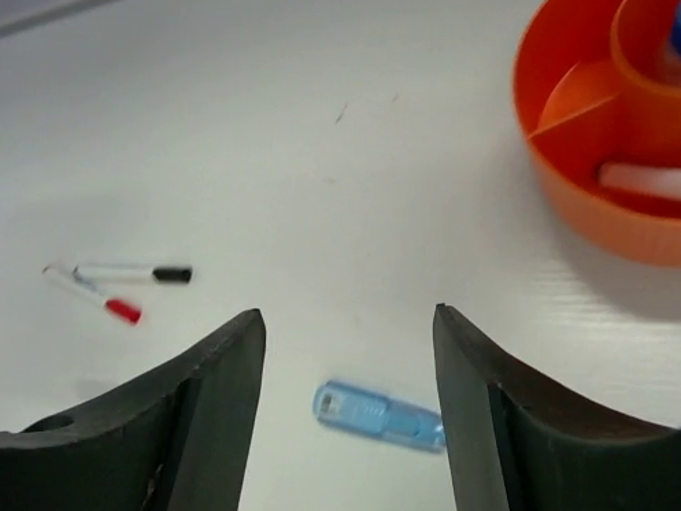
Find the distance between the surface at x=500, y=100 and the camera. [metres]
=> 0.353 m
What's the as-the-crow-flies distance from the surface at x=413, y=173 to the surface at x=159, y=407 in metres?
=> 0.305 m
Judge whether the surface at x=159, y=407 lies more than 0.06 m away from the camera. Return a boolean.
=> True
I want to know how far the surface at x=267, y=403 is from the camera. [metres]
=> 0.365 m
